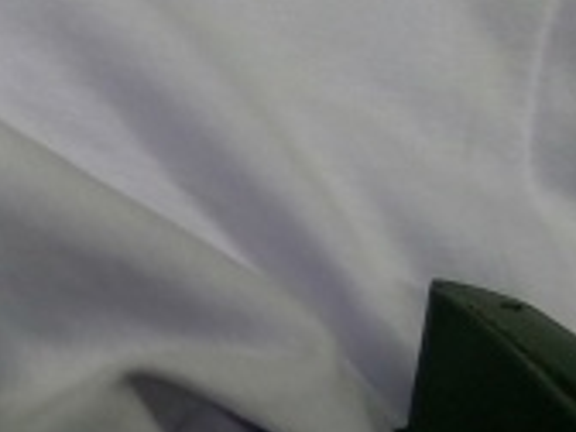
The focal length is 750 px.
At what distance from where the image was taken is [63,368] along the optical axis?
3.67 inches

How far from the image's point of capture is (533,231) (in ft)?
0.41

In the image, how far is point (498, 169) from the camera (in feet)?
0.44

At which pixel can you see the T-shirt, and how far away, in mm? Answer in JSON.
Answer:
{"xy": [162, 210], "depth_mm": 111}

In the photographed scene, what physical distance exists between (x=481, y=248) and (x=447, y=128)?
0.090 ft

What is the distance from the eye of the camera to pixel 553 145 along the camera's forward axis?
0.14 m

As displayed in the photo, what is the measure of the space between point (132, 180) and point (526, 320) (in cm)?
5.8

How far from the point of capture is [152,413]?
90mm

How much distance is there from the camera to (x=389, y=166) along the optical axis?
0.419 ft

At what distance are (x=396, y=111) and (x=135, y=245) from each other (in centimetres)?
5.9

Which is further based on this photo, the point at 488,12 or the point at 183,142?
the point at 488,12

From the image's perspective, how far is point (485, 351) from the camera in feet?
0.29

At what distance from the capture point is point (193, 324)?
97 millimetres

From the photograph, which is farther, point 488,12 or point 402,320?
point 488,12

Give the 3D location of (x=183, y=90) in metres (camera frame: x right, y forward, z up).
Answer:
(-0.017, 0.121, 0.020)

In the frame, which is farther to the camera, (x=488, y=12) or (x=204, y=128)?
(x=488, y=12)

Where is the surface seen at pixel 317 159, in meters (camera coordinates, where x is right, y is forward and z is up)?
(0.004, 0.123, 0.009)

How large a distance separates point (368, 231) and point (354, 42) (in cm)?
4.7
